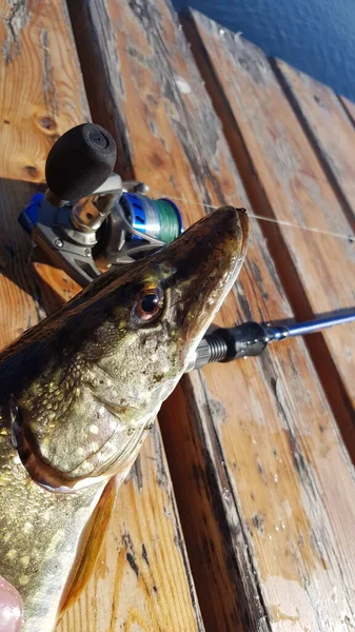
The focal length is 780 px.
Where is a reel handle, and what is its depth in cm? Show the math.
Position in the image: (79, 163)
Edges: (51, 201), (104, 130)
Apparent size = √((104 - 51)² + (201 - 130)²) = 89 px
Real size ≈ 4.1 cm
Distance from the camera = focal length × real size / apparent size = 780 × 4.1 / 89 = 35.9 cm
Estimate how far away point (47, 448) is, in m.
0.301
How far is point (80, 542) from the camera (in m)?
0.320
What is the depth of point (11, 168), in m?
0.439
